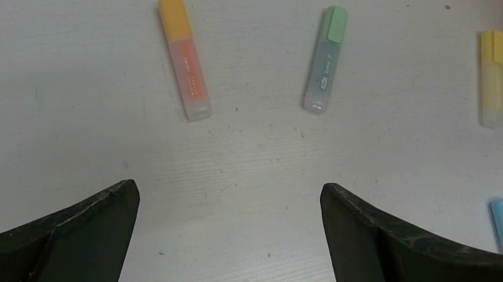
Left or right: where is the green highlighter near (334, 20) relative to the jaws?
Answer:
Right.
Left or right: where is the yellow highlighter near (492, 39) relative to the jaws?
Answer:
Right.
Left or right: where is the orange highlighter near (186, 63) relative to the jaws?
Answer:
Left.
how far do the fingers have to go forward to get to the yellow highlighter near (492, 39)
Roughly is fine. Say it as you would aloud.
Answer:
Two hundred sixty-four millimetres.
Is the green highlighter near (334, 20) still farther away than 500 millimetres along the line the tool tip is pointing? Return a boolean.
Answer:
False
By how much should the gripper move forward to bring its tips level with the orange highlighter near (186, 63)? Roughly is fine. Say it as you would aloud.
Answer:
One hundred seventy-one millimetres.
